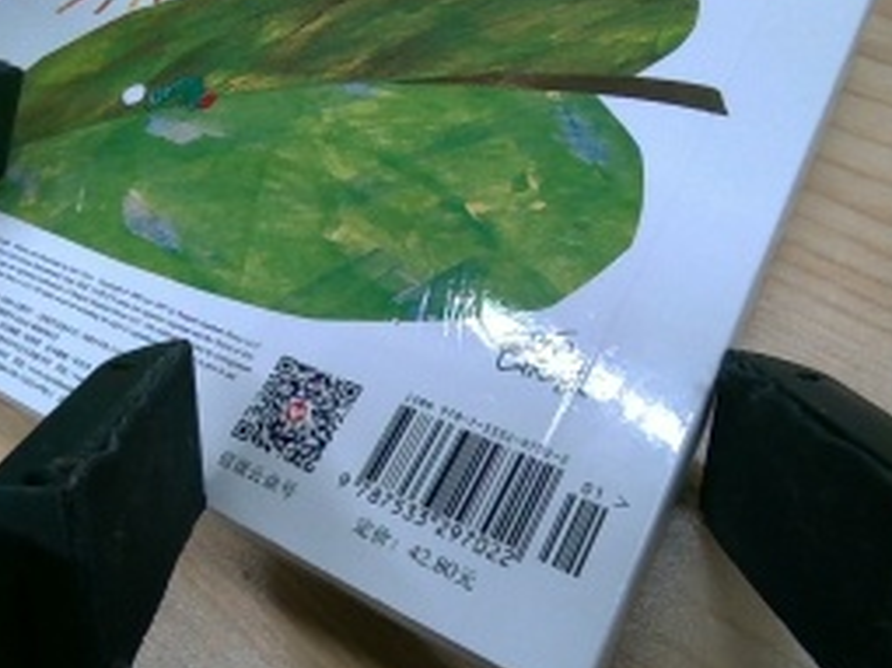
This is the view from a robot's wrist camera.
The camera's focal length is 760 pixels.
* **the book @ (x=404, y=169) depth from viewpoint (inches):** 5
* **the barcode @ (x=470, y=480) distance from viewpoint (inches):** 3
